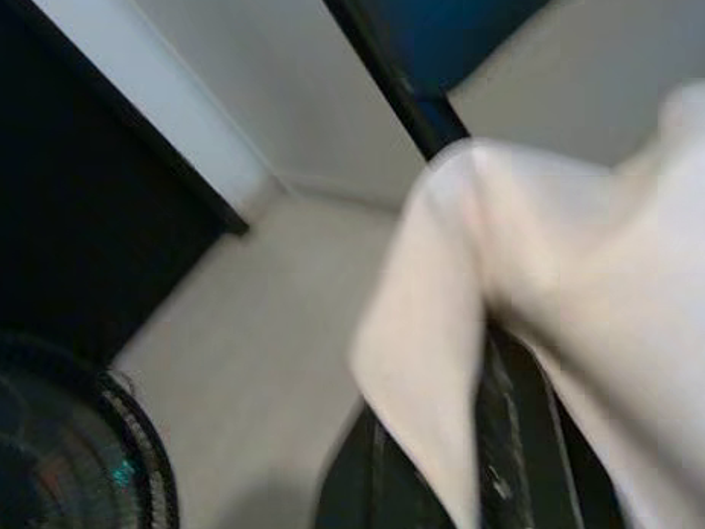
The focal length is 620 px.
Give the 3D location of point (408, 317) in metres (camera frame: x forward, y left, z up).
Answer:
(0.076, -0.007, -0.006)

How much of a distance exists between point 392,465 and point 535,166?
0.044m

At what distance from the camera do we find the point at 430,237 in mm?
79

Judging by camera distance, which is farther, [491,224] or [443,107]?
[443,107]

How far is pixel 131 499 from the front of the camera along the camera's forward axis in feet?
1.737

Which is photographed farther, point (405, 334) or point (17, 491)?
point (17, 491)

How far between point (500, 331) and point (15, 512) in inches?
20.70

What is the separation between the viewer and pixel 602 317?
7.2 cm

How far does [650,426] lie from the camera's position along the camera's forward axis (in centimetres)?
6.6

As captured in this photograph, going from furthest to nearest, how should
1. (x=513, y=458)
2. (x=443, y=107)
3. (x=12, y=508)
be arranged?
(x=12, y=508) → (x=443, y=107) → (x=513, y=458)

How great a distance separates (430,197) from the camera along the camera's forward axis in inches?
3.20

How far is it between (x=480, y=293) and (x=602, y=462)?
2.4cm

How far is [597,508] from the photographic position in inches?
2.51

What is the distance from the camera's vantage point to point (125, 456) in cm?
53.3

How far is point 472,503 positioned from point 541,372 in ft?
0.055

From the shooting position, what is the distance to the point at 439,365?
71 millimetres

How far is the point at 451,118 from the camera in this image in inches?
9.63

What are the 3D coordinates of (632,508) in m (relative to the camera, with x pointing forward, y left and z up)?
(0.064, -0.030, -0.026)

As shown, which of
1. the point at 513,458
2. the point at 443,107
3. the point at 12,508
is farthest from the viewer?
the point at 12,508

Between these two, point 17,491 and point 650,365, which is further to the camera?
point 17,491

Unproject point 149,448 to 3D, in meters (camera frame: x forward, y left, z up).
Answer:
(0.535, 0.172, -0.157)

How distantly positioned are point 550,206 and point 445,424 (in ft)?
0.104

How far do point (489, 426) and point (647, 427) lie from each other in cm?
1.7
